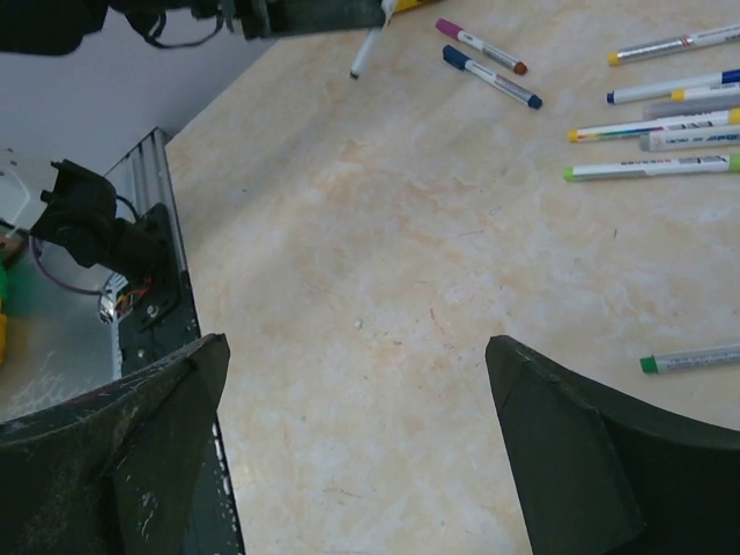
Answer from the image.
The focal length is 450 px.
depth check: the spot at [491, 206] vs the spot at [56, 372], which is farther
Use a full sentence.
In this photo, of the spot at [491, 206] and the spot at [56, 372], the more distant one is the spot at [56, 372].
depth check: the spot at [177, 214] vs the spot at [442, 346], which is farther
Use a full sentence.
In this photo, of the spot at [177, 214] and the spot at [442, 346], the more distant one is the spot at [177, 214].
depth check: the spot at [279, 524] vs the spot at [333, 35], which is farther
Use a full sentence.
In this photo, of the spot at [279, 524] and the spot at [333, 35], the more distant one is the spot at [333, 35].
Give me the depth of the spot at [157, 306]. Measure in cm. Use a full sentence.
From the lens, the spot at [157, 306] is about 52.7 cm away.
